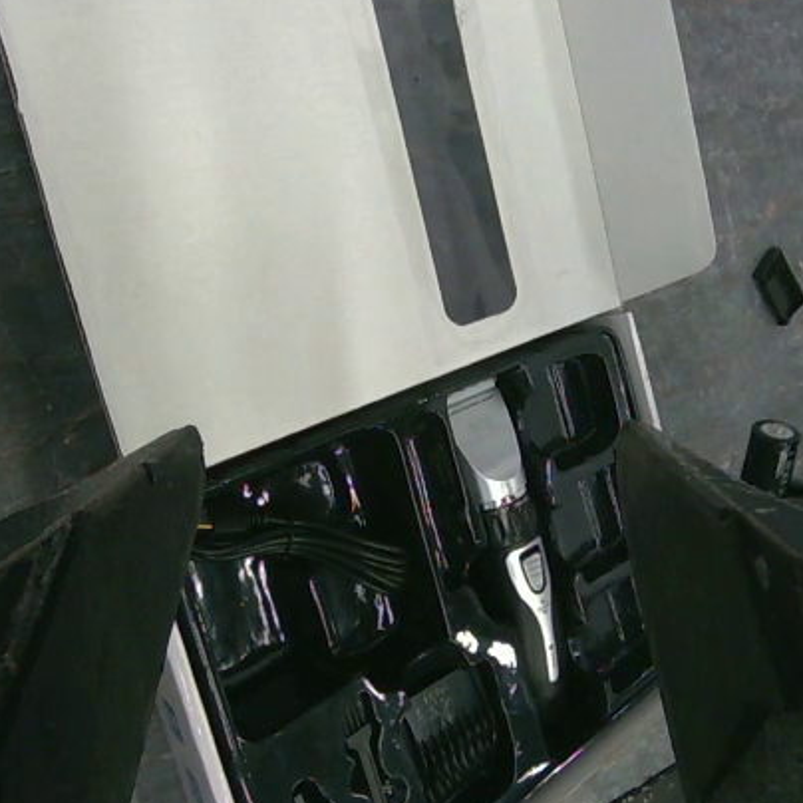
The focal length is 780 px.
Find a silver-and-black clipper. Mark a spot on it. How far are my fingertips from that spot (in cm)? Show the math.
Where the fingertips would meet: at (408, 439), depth ≈ 14.9 cm
Silver-and-black clipper: at (481, 428), depth ≈ 37.3 cm
Ahead = object depth − fingertip depth = 37.3 − 14.9 = 22.4 cm
Right of the fingertips ≈ 3.3 cm
Down from the fingertips ≈ 2.3 cm
Distance = √(ahead² + right² + down²) = √(22.4² + 3.3² + 2.3²) = 22.8 cm
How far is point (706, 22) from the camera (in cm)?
57.9
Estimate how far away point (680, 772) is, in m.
0.11
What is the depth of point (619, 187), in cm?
39.1
